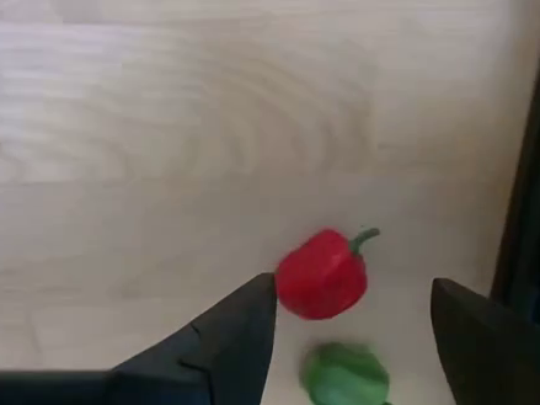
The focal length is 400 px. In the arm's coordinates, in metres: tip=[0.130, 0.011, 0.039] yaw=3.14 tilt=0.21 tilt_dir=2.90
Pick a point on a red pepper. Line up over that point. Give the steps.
Red pepper: at (320, 275)
Spot straight below the gripper: (324, 223)
Error right in the image: about -0.005 m
Error up in the image: about -0.013 m
Image right, in the arm's axes = (cos(yaw), sin(yaw)) = (cos(3.14), sin(3.14)) = (-1.000, 0.002)
Image up, in the arm's axes = (-sin(yaw), cos(yaw)) = (-0.002, -1.000)
Move = error right * image right + error up * image up = -0.005 * (-1.000, 0.002) + (-0.013) * (-0.002, -1.000) = (0.005, 0.013) m
Goal = tip + move = (0.130, 0.011) + (0.005, 0.013) = (0.135, 0.024) m
Length of the move = sqrt(0.005^2 + 0.013^2) = 0.014 m
Already lined up (within 0.02 m)? 0.014 < 0.02, so yes
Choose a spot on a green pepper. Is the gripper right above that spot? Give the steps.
Green pepper: at (345, 373)
Spot straight below the gripper: (324, 223)
Error right in the image: about 0.005 m
Error up in the image: about -0.060 m
Image right, in the arm's axes = (cos(yaw), sin(yaw)) = (cos(3.14), sin(3.14)) = (-1.000, 0.002)
Image up, in the arm's axes = (-sin(yaw), cos(yaw)) = (-0.002, -1.000)
Move = error right * image right + error up * image up = 0.005 * (-1.000, 0.002) + (-0.060) * (-0.002, -1.000) = (-0.005, 0.060) m
Goal = tip + move = (0.130, 0.011) + (-0.005, 0.060) = (0.125, 0.071) m
Length of the move = sqrt((-0.005)^2 + 0.060^2) = 0.060 m
Lined up (within 0.02 m)? 0.060 >= 0.02, so no
